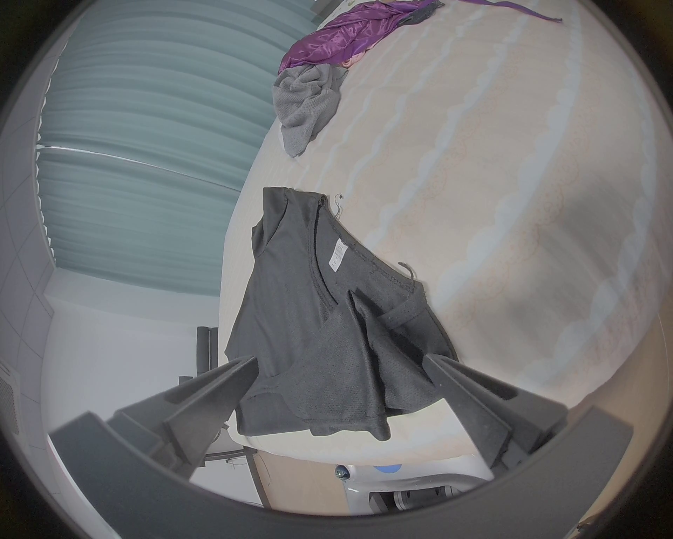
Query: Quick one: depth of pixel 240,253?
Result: 62.7 centimeters
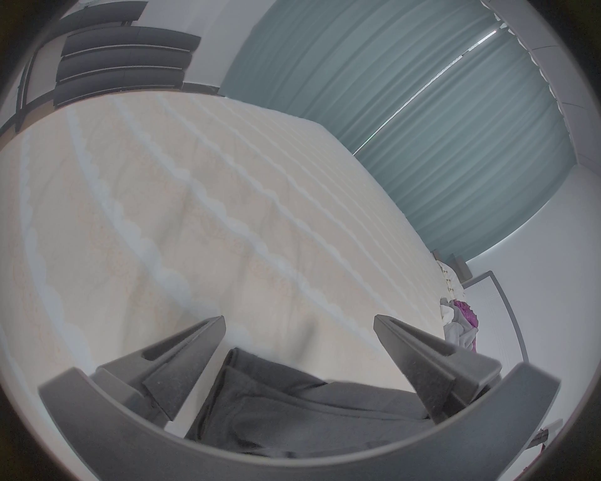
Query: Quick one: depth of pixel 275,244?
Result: 17.1 centimeters
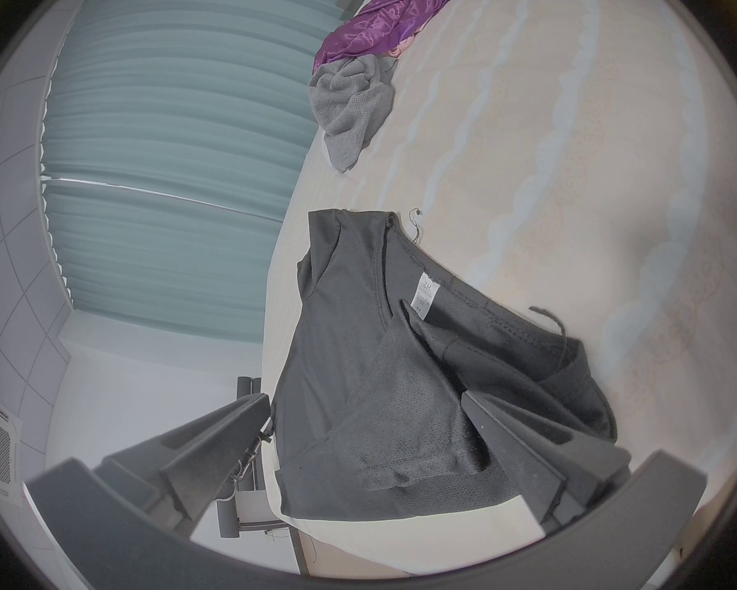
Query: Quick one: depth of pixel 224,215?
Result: 133.0 centimeters
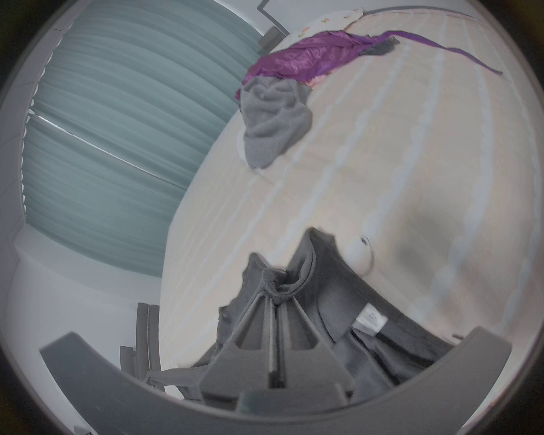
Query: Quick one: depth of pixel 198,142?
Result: 117.4 centimeters
